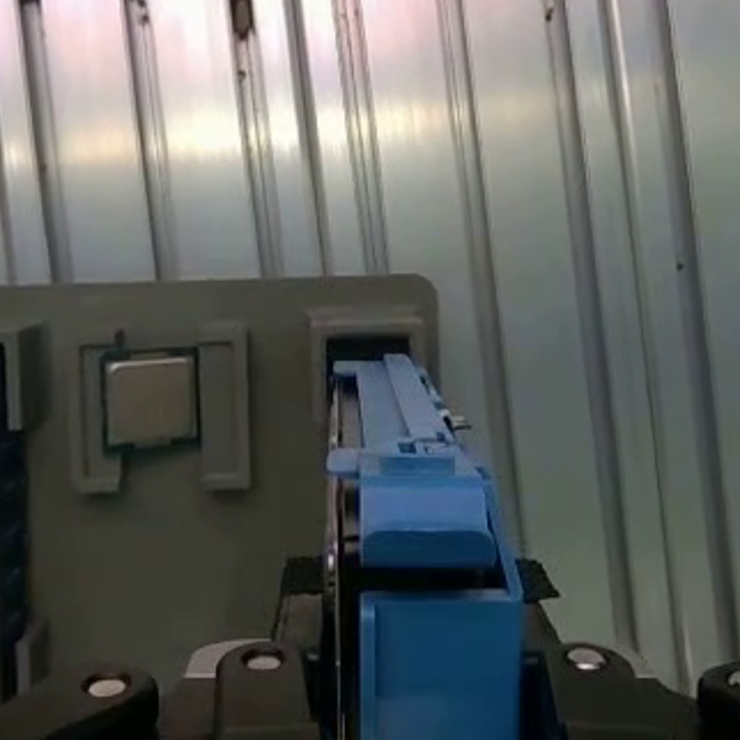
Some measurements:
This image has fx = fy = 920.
**Give your best guess for how wide the small square chip is.
1: 98 millimeters
2: 33 millimeters
3: 169 millimeters
4: 56 millimeters**
2: 33 millimeters

**Could you estimate how far the small square chip is from the camera?
1: 1102 millimeters
2: 328 millimeters
3: 601 millimeters**
2: 328 millimeters

**Range to the disk?
1: 122 millimeters
2: 482 millimeters
3: 242 millimeters**
1: 122 millimeters

